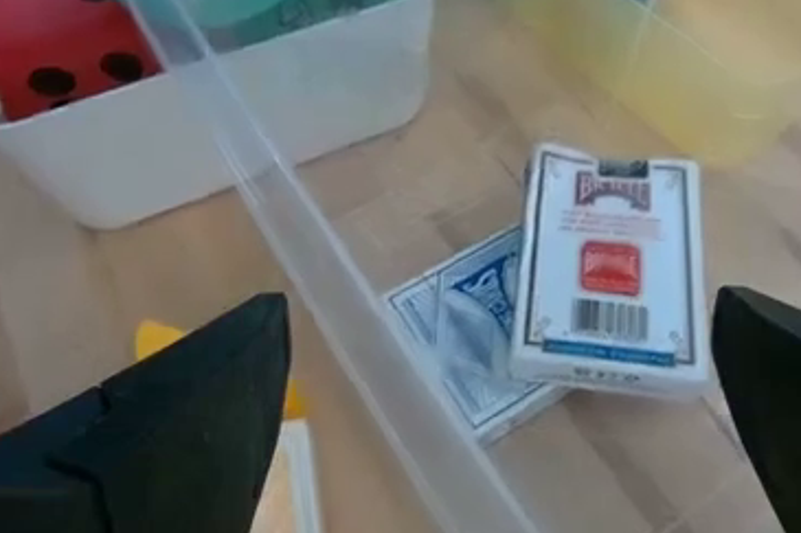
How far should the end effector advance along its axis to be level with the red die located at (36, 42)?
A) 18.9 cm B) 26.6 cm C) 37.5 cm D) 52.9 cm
A) 18.9 cm
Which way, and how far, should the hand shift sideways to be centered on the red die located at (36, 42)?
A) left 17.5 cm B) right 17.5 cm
A) left 17.5 cm
